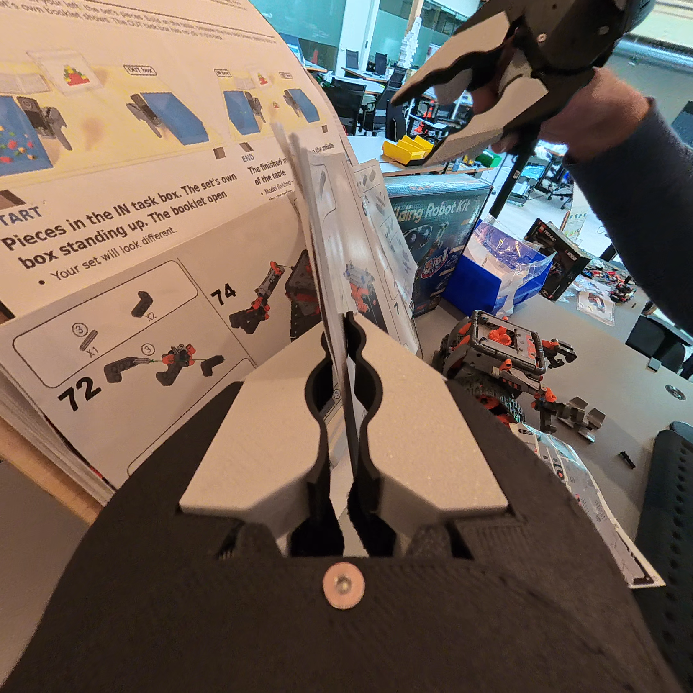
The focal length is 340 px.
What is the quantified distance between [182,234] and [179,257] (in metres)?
0.013

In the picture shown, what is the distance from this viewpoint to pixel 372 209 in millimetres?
316

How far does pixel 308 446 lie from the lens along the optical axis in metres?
0.075

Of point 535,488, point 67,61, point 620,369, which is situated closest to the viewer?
point 535,488

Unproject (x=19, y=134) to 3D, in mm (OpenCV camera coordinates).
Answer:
(-114, -74, 119)

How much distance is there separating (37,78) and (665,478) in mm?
694

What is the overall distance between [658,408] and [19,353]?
821mm

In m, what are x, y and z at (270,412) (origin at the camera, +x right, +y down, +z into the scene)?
(-0.019, 0.017, 0.084)

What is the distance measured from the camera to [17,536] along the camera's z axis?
271mm

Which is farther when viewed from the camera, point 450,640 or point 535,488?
point 535,488

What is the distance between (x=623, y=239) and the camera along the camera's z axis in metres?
0.390

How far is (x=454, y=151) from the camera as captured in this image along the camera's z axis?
285 millimetres

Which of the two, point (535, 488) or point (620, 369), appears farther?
point (620, 369)

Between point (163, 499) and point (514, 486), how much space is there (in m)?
0.069

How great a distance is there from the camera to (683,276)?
0.376 m

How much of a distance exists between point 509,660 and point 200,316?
15.7cm

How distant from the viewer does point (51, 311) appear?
114mm

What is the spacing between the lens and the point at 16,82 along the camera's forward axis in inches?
4.82

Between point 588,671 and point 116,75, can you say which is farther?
point 116,75

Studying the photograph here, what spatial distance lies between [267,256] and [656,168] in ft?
1.286

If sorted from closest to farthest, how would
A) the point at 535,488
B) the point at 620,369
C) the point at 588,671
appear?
1. the point at 588,671
2. the point at 535,488
3. the point at 620,369

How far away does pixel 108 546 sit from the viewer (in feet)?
0.187

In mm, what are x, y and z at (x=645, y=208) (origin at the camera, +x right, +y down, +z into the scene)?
(313, -144, 355)
